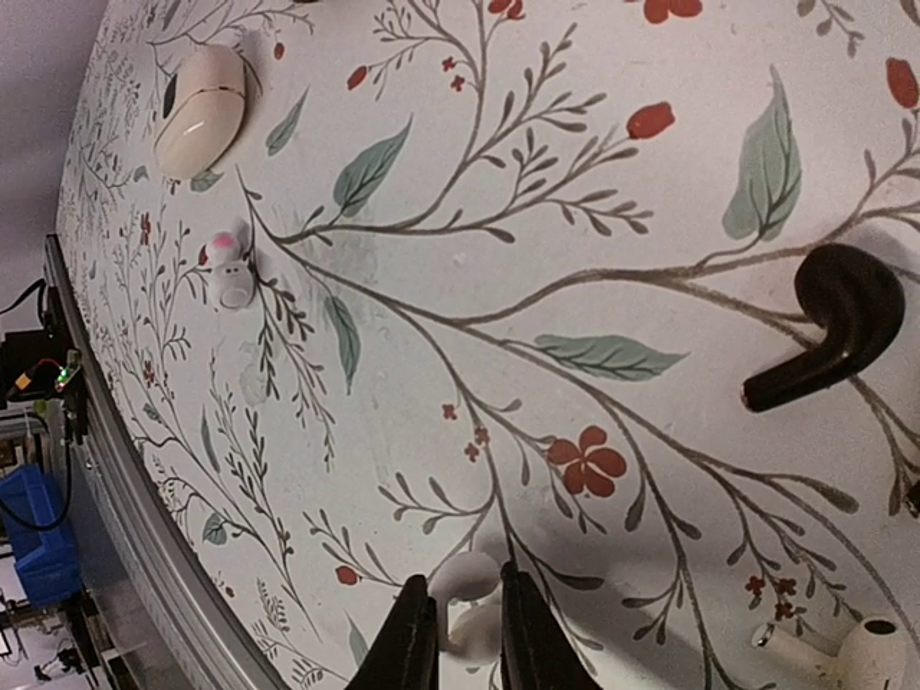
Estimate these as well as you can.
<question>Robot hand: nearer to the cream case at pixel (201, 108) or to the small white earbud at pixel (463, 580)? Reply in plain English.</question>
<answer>The small white earbud is the closer one.</answer>
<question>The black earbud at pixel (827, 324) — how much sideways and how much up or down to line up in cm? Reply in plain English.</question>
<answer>Go 5.2 cm right and 6.5 cm up.</answer>
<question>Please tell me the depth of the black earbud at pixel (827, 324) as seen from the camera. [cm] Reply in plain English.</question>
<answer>The camera is 5.8 cm from the black earbud at pixel (827, 324).</answer>
